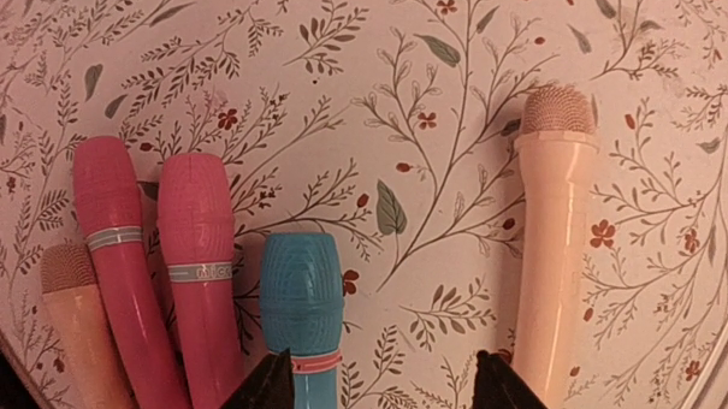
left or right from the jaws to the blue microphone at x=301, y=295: left
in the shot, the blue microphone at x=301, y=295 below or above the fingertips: above
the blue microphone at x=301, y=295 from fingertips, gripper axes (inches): 1.5 left, then 2.0 down, then 3.2 forward
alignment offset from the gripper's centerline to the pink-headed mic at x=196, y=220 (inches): 3.8 left, then 1.0 down
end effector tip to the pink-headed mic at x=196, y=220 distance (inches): 5.7
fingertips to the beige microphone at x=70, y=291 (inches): 8.1
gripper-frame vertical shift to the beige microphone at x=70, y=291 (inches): 2.3 down
